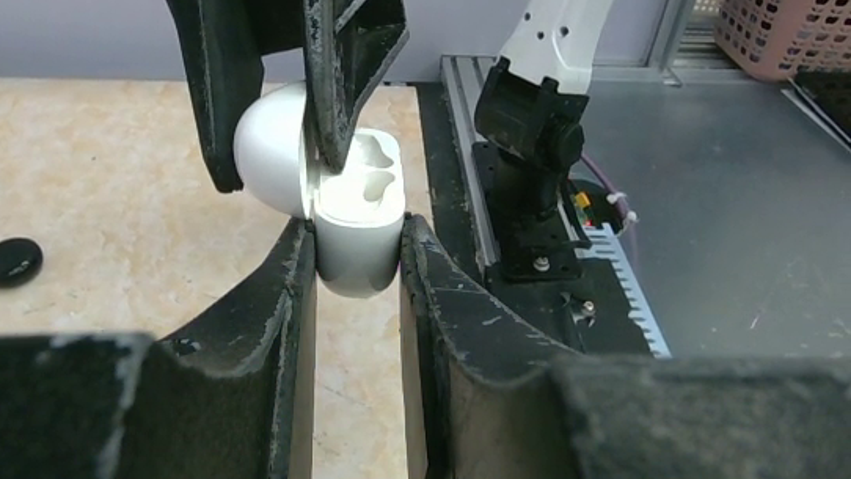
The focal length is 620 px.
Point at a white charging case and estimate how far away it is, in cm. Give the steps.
Location: (355, 206)
Endpoints: (264, 97), (398, 257)
Size in pixels = √((398 - 264)² + (257 - 97)²) = 209 px
Physical size ≈ 4.7 cm
Distance from the camera = focal length · physical size / size in pixels = 620 · 4.7 / 209 = 13.9 cm
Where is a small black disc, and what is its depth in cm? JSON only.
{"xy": [13, 261], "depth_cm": 51.2}
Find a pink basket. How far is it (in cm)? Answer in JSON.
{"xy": [784, 24], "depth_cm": 75.4}
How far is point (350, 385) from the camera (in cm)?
44.6
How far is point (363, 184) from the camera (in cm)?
14.0
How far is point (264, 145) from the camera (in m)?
0.133
